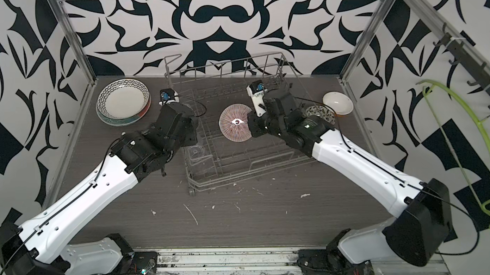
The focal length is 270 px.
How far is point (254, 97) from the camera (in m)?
0.726
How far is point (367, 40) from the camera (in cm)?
109.5
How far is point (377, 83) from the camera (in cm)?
104.8
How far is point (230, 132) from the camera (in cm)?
82.7
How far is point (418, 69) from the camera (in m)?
0.849
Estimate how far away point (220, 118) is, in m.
0.796
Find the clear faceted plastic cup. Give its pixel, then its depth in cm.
(196, 163), 73.4 cm
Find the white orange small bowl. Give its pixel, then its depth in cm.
(339, 103), 110.4 cm
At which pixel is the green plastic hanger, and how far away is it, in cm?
(425, 90), 80.1 cm
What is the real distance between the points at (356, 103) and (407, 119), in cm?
31.0
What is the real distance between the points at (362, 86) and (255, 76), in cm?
45.2
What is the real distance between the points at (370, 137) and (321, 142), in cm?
71.1
